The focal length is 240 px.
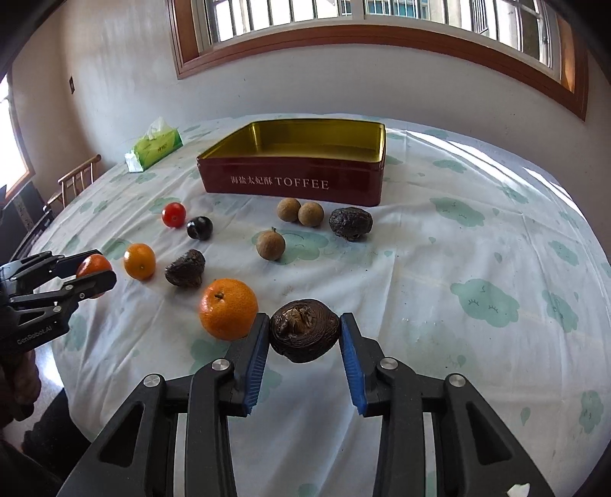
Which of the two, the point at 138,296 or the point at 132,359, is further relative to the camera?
the point at 138,296

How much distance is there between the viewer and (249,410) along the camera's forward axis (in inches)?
2.58

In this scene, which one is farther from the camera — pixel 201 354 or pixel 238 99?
pixel 238 99

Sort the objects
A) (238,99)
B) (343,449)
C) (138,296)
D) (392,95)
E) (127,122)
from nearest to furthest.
(343,449)
(138,296)
(392,95)
(238,99)
(127,122)

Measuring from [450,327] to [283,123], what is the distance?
1.283ft

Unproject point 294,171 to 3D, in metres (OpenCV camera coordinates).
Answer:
(-0.009, -0.094, 0.237)

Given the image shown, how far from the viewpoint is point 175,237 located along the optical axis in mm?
237

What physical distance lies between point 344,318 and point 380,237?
4.63 inches

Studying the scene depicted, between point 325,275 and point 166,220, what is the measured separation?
193 millimetres

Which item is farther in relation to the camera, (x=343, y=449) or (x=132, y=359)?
(x=132, y=359)

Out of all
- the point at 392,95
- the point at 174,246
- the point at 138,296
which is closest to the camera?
the point at 138,296

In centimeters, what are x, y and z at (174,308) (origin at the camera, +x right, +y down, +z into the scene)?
(-10.8, 4.0, 17.2)

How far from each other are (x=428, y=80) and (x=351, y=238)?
0.608 meters

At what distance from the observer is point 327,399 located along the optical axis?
0.119 m

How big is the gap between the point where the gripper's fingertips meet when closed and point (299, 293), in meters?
0.046

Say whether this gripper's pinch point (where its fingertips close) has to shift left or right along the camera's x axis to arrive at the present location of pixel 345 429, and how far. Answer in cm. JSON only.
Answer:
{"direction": "right", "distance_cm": 2.2}

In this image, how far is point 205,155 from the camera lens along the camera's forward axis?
285 mm

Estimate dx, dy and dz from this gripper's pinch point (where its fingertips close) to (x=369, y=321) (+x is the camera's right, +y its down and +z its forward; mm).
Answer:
(44, 5, 22)

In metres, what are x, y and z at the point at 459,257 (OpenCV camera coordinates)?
(0.141, -0.003, 0.180)

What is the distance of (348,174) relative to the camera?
0.222 metres

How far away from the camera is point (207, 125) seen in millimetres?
621

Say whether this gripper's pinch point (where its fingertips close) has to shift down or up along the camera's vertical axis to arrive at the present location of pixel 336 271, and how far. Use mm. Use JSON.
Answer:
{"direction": "up", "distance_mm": 28}

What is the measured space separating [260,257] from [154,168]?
425 mm

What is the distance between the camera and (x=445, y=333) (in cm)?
13.7

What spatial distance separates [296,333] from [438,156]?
15.39 inches

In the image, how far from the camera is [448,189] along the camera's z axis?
0.846 feet

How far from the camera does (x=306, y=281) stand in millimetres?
180
